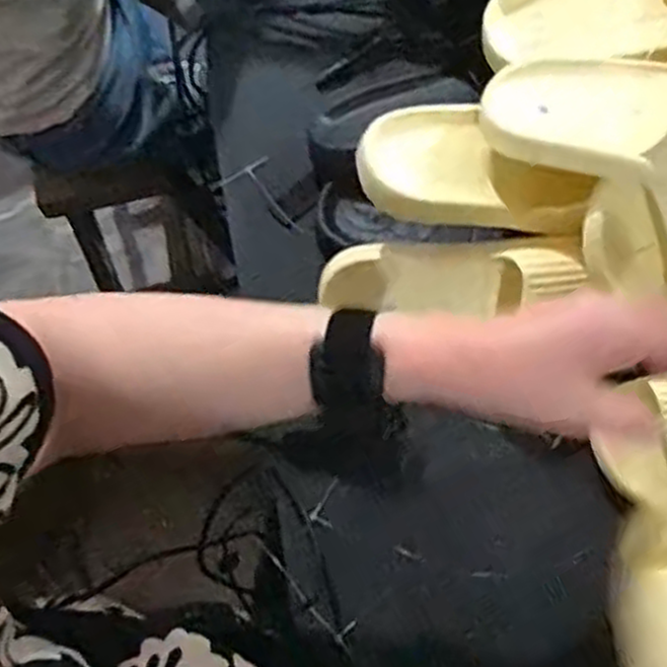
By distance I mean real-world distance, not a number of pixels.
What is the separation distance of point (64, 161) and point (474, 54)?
551mm

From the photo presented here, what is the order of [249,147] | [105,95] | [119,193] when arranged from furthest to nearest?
[119,193], [105,95], [249,147]

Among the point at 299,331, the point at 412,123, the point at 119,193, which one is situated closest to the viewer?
the point at 299,331

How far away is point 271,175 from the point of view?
2.237 feet

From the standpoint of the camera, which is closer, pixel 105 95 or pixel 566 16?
pixel 566 16

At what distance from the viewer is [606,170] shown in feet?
1.577

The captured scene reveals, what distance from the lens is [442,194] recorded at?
53.2cm

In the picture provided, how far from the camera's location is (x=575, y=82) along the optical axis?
0.506 meters

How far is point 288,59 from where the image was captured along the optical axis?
73.7cm

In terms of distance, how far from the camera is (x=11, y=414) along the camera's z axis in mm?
324

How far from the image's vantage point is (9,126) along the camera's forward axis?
0.977m

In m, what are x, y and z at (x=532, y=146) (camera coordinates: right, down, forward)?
(0.130, -0.122, 0.505)

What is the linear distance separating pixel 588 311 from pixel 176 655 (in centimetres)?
26.4

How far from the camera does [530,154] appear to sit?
20.06 inches

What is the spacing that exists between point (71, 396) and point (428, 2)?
48.2 centimetres

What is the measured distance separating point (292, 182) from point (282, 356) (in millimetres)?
323

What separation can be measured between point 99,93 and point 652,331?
0.771m

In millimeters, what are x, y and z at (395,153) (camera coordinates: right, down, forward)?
(43, -120, 529)

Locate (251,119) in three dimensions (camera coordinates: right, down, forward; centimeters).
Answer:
(-6.8, -18.8, 71.9)

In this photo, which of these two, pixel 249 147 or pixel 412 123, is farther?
pixel 249 147

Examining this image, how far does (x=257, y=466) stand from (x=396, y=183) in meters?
0.233

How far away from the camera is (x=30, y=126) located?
3.202 feet

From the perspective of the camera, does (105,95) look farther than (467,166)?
Yes
